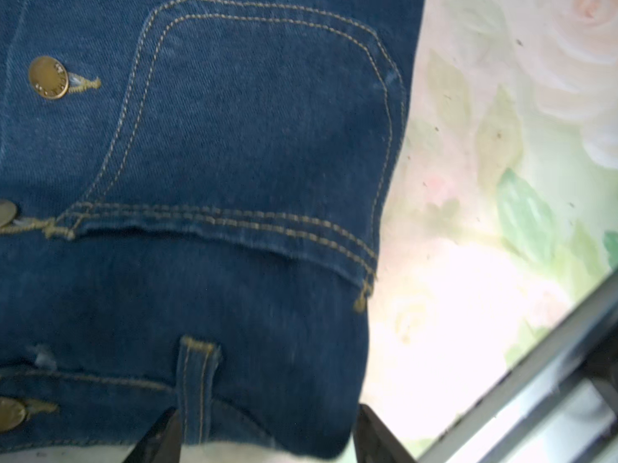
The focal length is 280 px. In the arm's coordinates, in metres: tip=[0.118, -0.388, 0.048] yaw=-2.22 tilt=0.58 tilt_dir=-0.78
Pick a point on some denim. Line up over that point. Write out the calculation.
Denim: pixel (173, 280)
Where the gripper would land: (264, 368)
Offset right in the image ≈ -0.035 m
Offset up in the image ≈ 0.038 m
Image right, in the arm's axes = (cos(yaw), sin(yaw)) = (cos(-2.22), sin(-2.22)) = (-0.605, -0.797)
Image up, in the arm's axes = (-sin(yaw), cos(yaw)) = (0.797, -0.605)
Move = offset right × image right + offset up × image up = -0.035 × (-0.605, -0.797) + 0.038 × (0.797, -0.605) = (0.051, 0.005) m
Target = tip + move = (0.118, -0.388) + (0.051, 0.005) = (0.169, -0.383) m
Distance to move = √(0.051² + 0.005²) = 0.051 m
Already lined up (within 0.02 m)? 0.051 ≥ 0.02, so no
